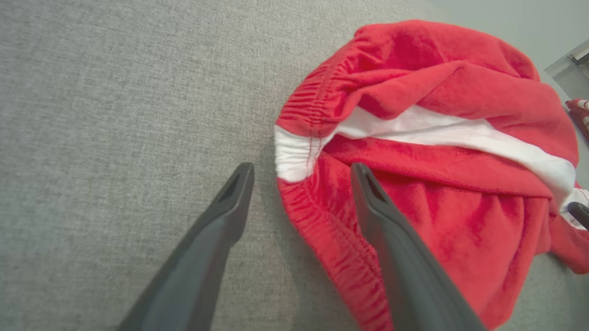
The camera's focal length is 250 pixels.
Input: How far is the spot at pixel x=233, y=131 from where the picture was taken?
Output: around 12.2 cm
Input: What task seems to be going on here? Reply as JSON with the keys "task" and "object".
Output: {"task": "handling or picking up cloth with a gripper", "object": "red fabric item with a white stripe"}
Input: Which one is less deep in the scene, the spot at pixel x=141, y=80 or the spot at pixel x=31, y=248?
Output: the spot at pixel x=31, y=248
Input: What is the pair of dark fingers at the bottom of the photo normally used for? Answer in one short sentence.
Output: They are used to grip and pick up objects.
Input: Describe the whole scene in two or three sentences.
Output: A crumpled piece of red fabric with a white stripe lies on a grey, woven-looking surface. Two dark gripper fingers reach in from the bottom of the photo, with one over the fabric and the other to its left. A bit of a paler area and some other items are partly visible at the right edge.
